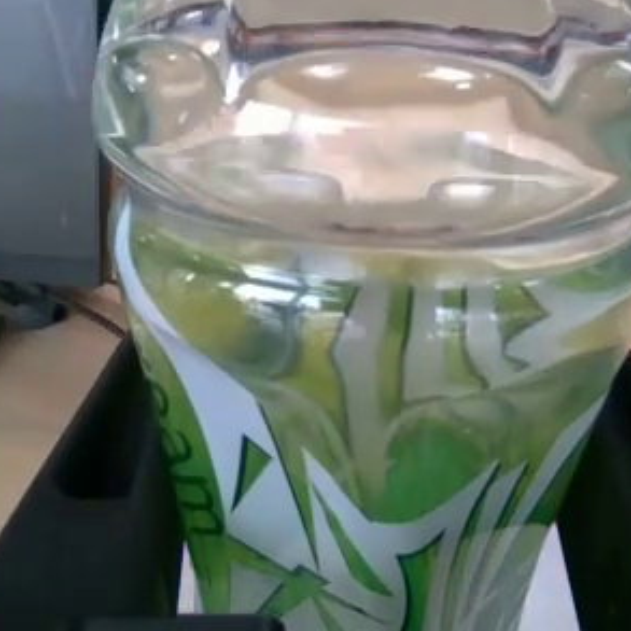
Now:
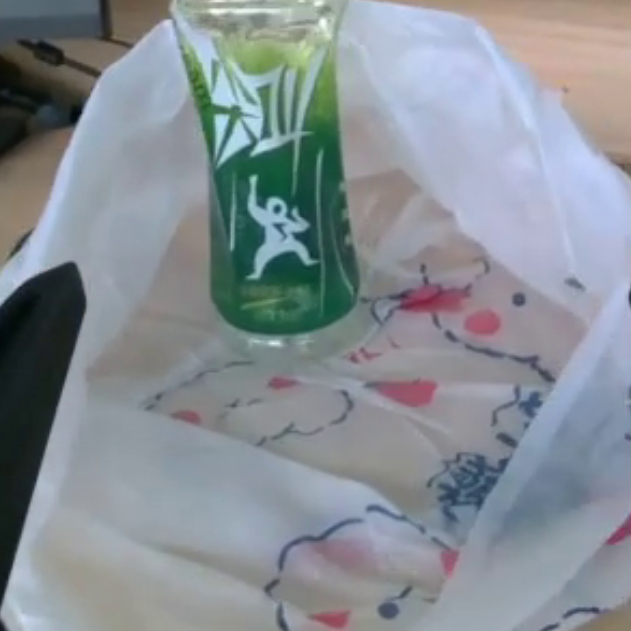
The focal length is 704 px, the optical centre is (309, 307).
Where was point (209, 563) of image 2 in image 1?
out of view
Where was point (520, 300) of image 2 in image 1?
out of view
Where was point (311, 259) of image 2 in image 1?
out of view
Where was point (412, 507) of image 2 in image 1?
out of view
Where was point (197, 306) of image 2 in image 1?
out of view
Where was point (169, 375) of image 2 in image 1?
out of view
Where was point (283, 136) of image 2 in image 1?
out of view
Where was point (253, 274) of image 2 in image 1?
out of view
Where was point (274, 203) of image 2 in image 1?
out of view
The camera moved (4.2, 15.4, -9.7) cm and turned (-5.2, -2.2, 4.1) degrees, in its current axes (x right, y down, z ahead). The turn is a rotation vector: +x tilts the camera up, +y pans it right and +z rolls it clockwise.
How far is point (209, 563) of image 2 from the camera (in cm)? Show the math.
Same point in image 1: out of view, so can't triangulate
Depth ≈ 23.1 cm
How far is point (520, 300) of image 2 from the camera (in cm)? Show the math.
Same point in image 1: out of view, so can't triangulate
Depth ≈ 34.5 cm
